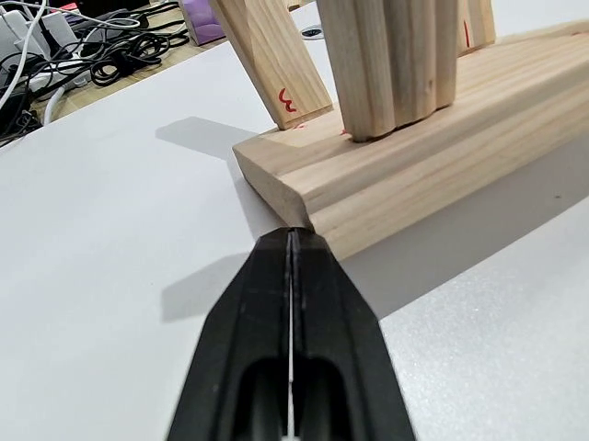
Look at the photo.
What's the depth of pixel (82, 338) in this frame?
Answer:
14.8 centimeters
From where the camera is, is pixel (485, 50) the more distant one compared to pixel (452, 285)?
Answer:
Yes
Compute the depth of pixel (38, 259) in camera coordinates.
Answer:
19.3 centimeters
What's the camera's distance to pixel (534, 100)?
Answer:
10.7 centimeters
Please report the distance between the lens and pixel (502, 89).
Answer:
10.9 centimeters
